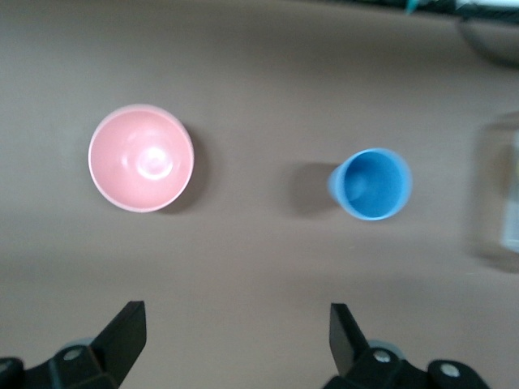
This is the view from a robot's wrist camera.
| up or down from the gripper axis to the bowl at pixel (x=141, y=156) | up |
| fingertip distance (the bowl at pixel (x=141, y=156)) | 0.35 metres |
